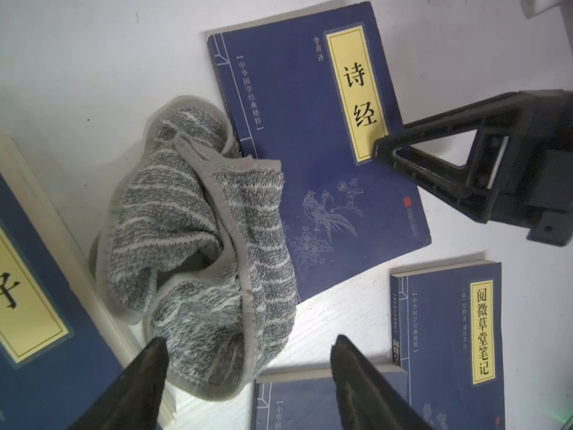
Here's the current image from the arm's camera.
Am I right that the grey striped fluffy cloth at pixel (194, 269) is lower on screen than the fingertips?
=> no
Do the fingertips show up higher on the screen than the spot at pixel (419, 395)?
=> yes
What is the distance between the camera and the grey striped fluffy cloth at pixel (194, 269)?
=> 136 millimeters
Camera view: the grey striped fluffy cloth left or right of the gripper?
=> left
